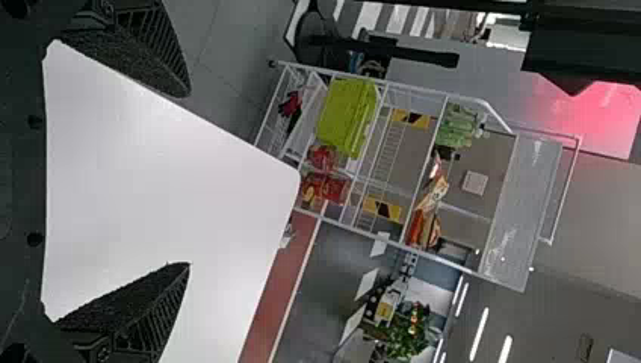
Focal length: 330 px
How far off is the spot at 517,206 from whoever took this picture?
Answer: Roughly 151.0 centimetres.
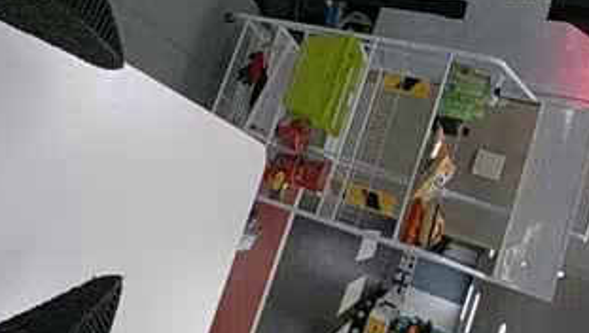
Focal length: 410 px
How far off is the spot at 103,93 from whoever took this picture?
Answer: Roughly 28.6 centimetres.
